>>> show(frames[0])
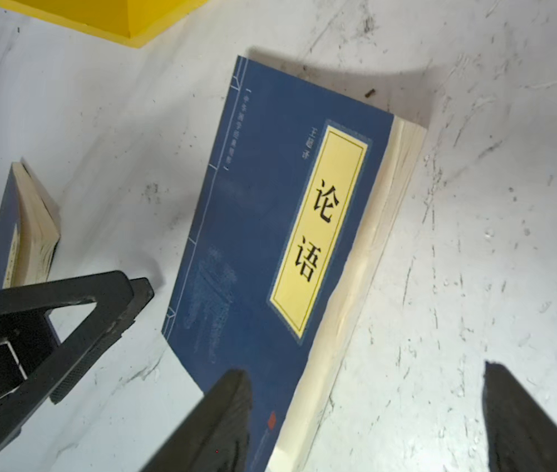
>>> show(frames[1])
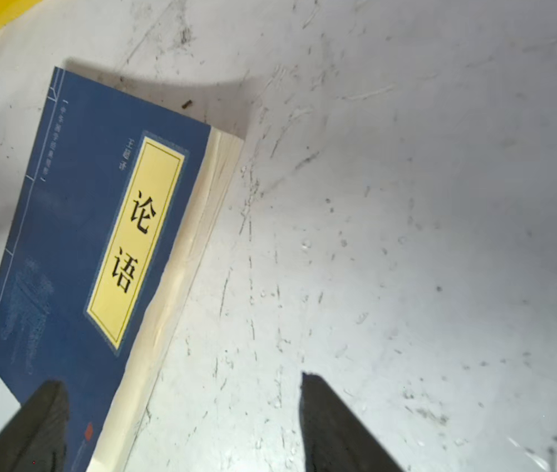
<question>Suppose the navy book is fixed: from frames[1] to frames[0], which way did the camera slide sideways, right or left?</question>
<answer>Left</answer>
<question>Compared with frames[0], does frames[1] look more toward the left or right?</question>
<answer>Right</answer>
